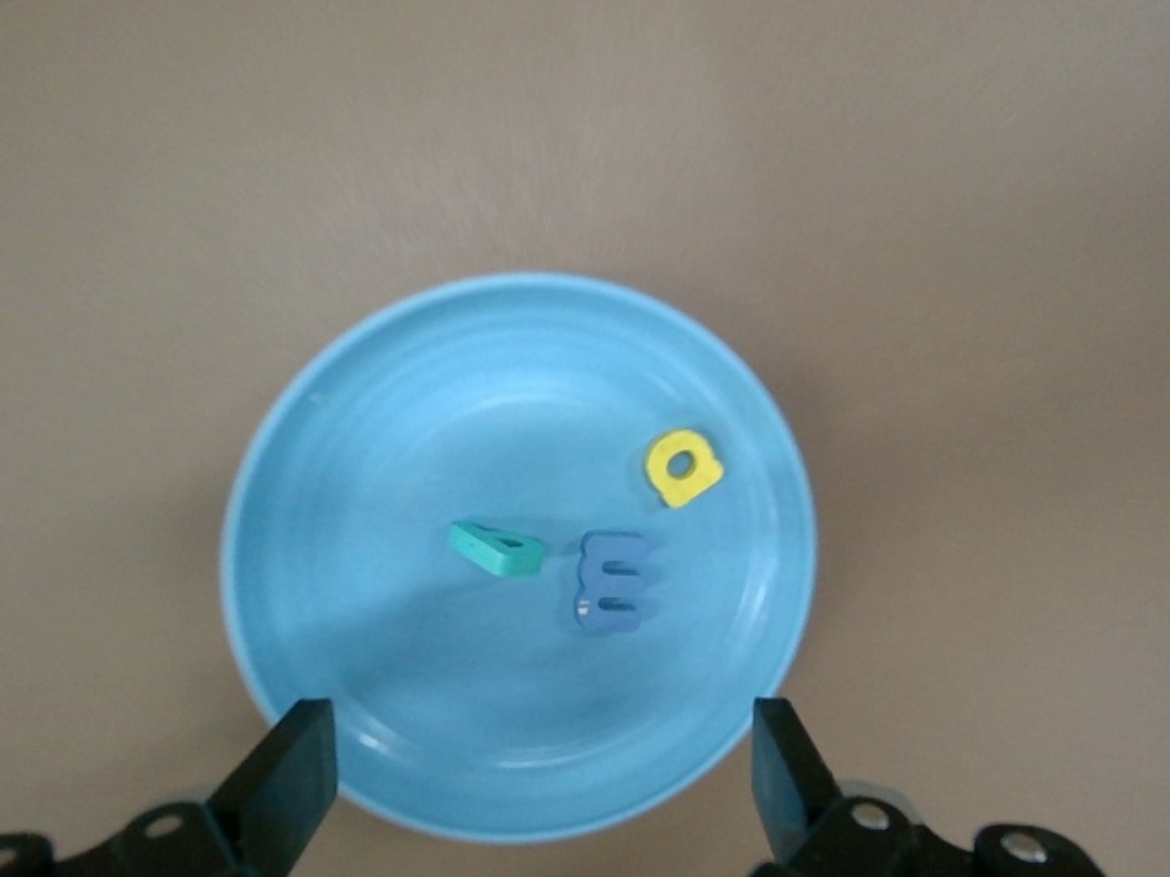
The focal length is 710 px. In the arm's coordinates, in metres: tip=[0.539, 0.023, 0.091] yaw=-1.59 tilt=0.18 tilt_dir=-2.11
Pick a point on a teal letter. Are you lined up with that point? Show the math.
Teal letter: pixel (494, 547)
Going straight down, the gripper lands at: (522, 575)
Gap right in the picture: about -0.009 m
Gap up in the picture: about 0.017 m
Picture right, in the arm's axes = (cos(yaw), sin(yaw)) = (cos(-1.59), sin(-1.59)) = (-0.019, -1.000)
Picture up, in the arm's axes = (-sin(yaw), cos(yaw)) = (1.000, -0.019)
Move = gap right * picture right + gap up * picture up = -0.009 * (-0.019, -1.000) + 0.017 * (1.000, -0.019) = (0.017, 0.009) m
Goal = tip + move = (0.539, 0.023) + (0.017, 0.009) = (0.556, 0.032) m
Distance to move = sqrt(0.017^2 + 0.009^2) = 0.019 m
Lined up (within 0.02 m)? 0.019 < 0.02, so yes
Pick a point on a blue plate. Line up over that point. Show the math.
Blue plate: pixel (329, 550)
Going straight down, the gripper lands at: (522, 575)
Gap right in the picture: about -0.065 m
Gap up in the picture: about 0.014 m
Picture right, in the arm's axes = (cos(yaw), sin(yaw)) = (cos(-1.59), sin(-1.59)) = (-0.019, -1.000)
Picture up, in the arm's axes = (-sin(yaw), cos(yaw)) = (1.000, -0.019)
Move = gap right * picture right + gap up * picture up = -0.065 * (-0.019, -1.000) + 0.014 * (1.000, -0.019) = (0.015, 0.065) m
Goal = tip + move = (0.539, 0.023) + (0.015, 0.065) = (0.554, 0.088) m
Distance to move = sqrt(0.015^2 + 0.065^2) = 0.067 m
Lined up to begin with (within 0.02 m)? 0.067 >= 0.02, so no
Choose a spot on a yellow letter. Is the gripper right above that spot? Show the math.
Yellow letter: pixel (680, 468)
Going straight down, the gripper lands at: (522, 575)
Gap right in the picture: about 0.059 m
Gap up in the picture: about 0.035 m
Picture right, in the arm's axes = (cos(yaw), sin(yaw)) = (cos(-1.59), sin(-1.59)) = (-0.019, -1.000)
Picture up, in the arm's axes = (-sin(yaw), cos(yaw)) = (1.000, -0.019)
Move = gap right * picture right + gap up * picture up = 0.059 * (-0.019, -1.000) + 0.035 * (1.000, -0.019) = (0.034, -0.060) m
Goal = tip + move = (0.539, 0.023) + (0.034, -0.060) = (0.573, -0.037) m
Distance to move = sqrt(0.034^2 + (-0.060)^2) = 0.069 m
Lined up (within 0.02 m)? 0.069 >= 0.02, so no
